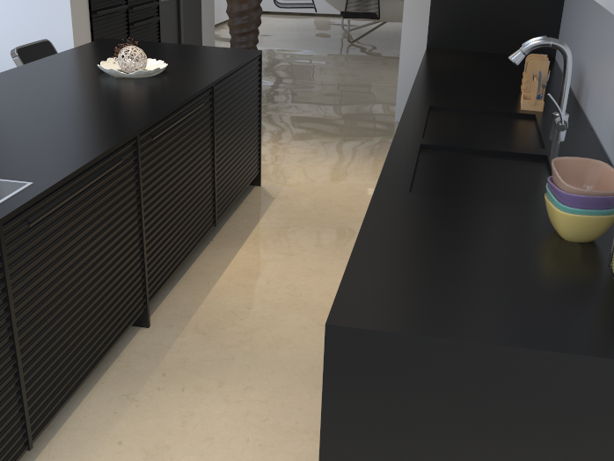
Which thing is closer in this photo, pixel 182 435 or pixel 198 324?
pixel 182 435

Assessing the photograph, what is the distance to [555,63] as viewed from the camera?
4713 mm

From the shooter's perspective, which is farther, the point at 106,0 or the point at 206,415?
the point at 106,0

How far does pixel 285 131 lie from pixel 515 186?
12.6 ft

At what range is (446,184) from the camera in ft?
8.51

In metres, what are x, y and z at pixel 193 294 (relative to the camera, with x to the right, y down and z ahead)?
(-0.52, 0.30, 3.62)

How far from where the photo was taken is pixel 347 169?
17.8 feet

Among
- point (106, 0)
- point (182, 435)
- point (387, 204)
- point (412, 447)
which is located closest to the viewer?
point (412, 447)

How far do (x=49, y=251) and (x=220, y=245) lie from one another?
173cm

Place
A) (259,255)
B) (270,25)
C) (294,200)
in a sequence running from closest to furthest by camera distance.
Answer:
1. (259,255)
2. (294,200)
3. (270,25)

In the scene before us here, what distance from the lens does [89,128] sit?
9.82 feet

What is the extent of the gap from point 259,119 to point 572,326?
3.43m

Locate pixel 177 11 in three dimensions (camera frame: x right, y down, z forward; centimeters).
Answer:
(-116, -196, 712)

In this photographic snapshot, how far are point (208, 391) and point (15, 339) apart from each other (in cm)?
83

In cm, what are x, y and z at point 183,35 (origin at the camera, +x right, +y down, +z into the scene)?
(-113, -179, 728)

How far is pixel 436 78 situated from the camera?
4.14 meters

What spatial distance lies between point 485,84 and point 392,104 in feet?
10.8

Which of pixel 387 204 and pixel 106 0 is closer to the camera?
pixel 387 204

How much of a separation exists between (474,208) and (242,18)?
6.69 metres

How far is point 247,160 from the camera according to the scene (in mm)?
4668

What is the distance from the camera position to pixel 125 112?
3.24 m

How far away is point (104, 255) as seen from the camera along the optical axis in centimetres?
282

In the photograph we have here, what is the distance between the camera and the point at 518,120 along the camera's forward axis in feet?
11.3
